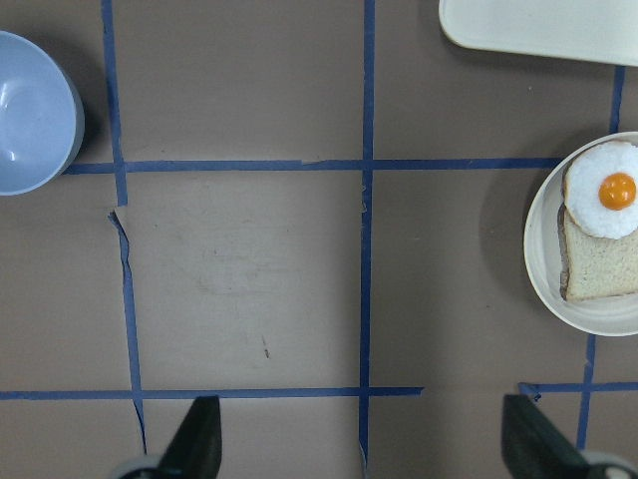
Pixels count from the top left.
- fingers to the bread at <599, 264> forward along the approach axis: 0.296 meters
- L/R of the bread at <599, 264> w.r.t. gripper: Right
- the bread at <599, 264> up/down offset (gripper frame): 0.001 meters up
